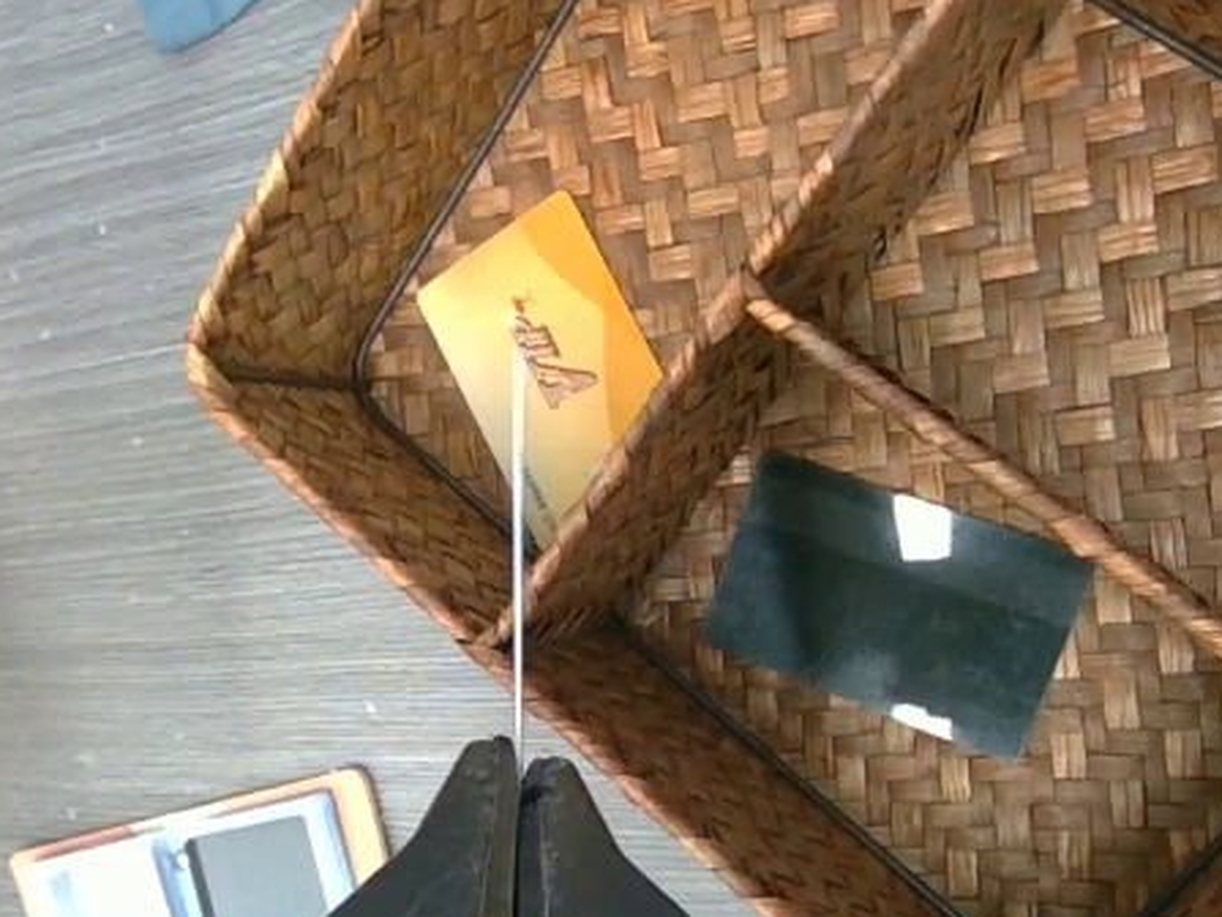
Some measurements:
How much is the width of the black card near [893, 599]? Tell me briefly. 5.3 cm wide.
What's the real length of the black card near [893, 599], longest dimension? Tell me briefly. About 8.4 cm, I think.
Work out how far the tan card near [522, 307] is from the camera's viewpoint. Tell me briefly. It's 32.6 cm away.
